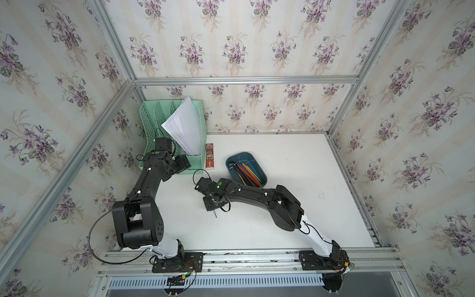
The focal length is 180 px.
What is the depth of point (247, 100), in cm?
109.6
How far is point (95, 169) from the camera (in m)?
0.733
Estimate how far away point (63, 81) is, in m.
0.600
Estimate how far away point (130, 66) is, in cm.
89.8
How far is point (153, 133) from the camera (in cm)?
113.0
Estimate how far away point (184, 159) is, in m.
0.821
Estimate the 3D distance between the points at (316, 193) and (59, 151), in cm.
107.3
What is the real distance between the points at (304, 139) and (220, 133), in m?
0.583
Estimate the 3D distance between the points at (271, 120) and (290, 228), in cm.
79.6
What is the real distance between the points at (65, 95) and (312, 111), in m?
1.196
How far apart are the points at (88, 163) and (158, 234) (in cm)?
46.9
